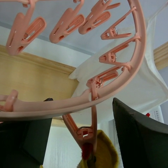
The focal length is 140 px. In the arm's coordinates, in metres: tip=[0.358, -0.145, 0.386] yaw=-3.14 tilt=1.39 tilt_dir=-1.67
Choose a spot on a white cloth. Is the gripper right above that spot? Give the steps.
White cloth: pixel (135, 87)
Spot straight below the gripper: (81, 101)
Gap right in the picture ≈ 0.166 m
Gap up in the picture ≈ 0.082 m
Picture right, in the arm's axes = (cos(yaw), sin(yaw)) = (cos(-3.14), sin(-3.14)) = (-1.000, -0.002)
Picture up, in the arm's axes = (-sin(yaw), cos(yaw)) = (0.002, -1.000)
Move = gap right · picture right + gap up · picture up = 0.166 · (-1.000, -0.002) + 0.082 · (0.002, -1.000) = (-0.166, -0.082) m
Target = tip + move = (0.358, -0.145) + (-0.166, -0.082) = (0.192, -0.227) m
Length of the move = √((-0.166)² + (-0.082)²) = 0.185 m
Lined up (within 0.02 m)? 0.185 ≥ 0.02, so no
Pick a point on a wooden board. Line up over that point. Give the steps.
Wooden board: pixel (18, 76)
Spot straight below the gripper: (81, 101)
Gap right in the picture ≈ -0.056 m
Gap up in the picture ≈ 0.200 m
Picture right, in the arm's axes = (cos(yaw), sin(yaw)) = (cos(-3.14), sin(-3.14)) = (-1.000, -0.002)
Picture up, in the arm's axes = (-sin(yaw), cos(yaw)) = (0.002, -1.000)
Move = gap right · picture right + gap up · picture up = -0.056 · (-1.000, -0.002) + 0.200 · (0.002, -1.000) = (0.056, -0.200) m
Target = tip + move = (0.358, -0.145) + (0.056, -0.200) = (0.414, -0.345) m
Length of the move = √(0.056² + (-0.200)²) = 0.208 m
Already lined up (within 0.02 m)? 0.208 ≥ 0.02, so no
